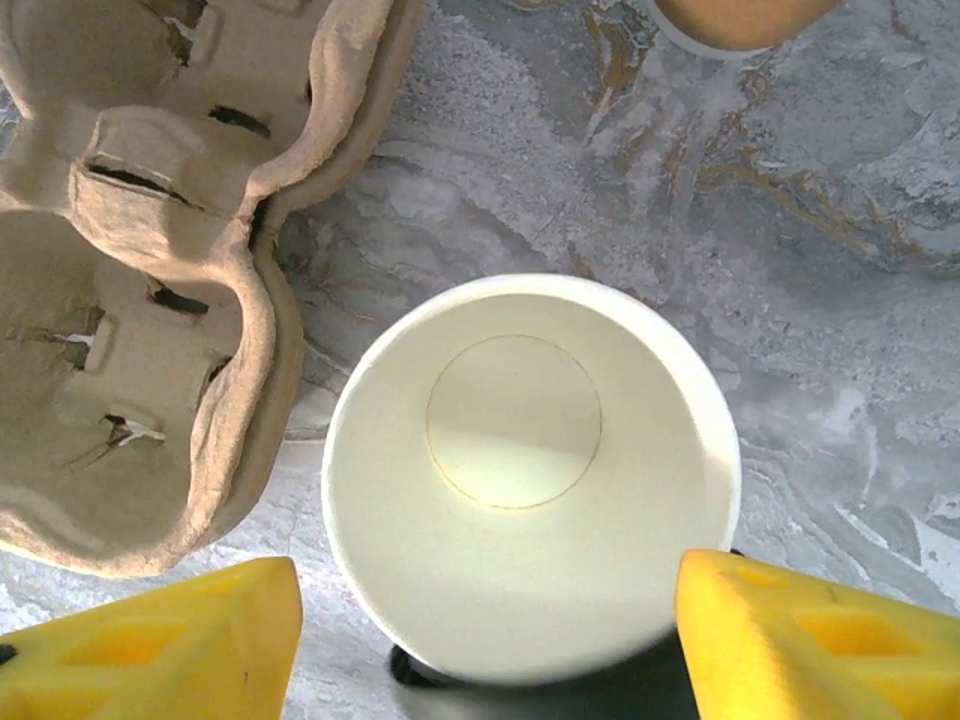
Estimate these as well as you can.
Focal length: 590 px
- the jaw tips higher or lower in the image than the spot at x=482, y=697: higher
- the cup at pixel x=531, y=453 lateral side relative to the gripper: right
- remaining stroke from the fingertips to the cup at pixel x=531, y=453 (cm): 9.7
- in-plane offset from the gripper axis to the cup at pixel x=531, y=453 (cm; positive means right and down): (1.6, 4.2)
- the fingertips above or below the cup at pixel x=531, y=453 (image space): below
